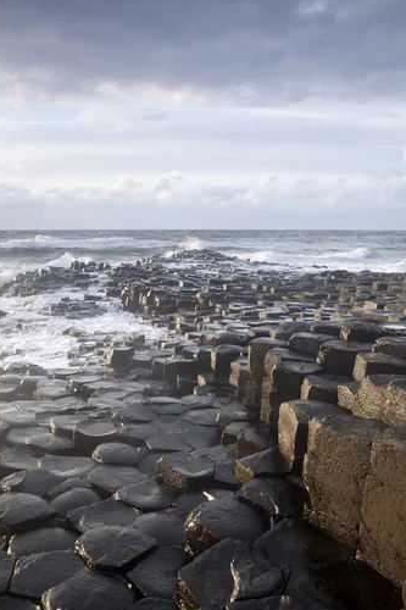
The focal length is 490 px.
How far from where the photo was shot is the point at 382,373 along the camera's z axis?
13.2 feet

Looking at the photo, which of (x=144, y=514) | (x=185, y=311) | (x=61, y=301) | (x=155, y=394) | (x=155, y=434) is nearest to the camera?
(x=144, y=514)

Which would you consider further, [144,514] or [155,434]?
[155,434]

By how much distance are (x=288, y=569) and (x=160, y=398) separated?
3443mm

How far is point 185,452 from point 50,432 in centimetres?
159

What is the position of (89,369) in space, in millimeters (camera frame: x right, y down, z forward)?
(-1819, 1024, 7821)

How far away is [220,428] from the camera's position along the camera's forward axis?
5321mm

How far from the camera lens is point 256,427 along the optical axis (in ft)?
16.1

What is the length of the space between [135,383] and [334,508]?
161 inches

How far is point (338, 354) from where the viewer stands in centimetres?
480

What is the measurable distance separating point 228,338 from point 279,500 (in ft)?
12.8

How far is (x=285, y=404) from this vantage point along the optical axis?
418 centimetres

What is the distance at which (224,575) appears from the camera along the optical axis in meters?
2.88

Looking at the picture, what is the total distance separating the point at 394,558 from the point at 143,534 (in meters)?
1.56

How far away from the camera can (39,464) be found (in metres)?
4.59

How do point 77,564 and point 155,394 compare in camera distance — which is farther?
point 155,394

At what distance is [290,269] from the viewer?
25.4 m

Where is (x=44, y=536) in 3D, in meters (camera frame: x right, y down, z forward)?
(-1.11, 1.62, 3.47)

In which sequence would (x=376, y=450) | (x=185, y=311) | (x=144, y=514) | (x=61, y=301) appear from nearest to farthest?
(x=376, y=450), (x=144, y=514), (x=185, y=311), (x=61, y=301)

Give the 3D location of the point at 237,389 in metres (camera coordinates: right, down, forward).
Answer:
(0.43, 1.06, 6.19)

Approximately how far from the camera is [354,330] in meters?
5.18

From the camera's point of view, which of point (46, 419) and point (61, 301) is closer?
point (46, 419)

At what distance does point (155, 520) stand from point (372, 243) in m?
59.5
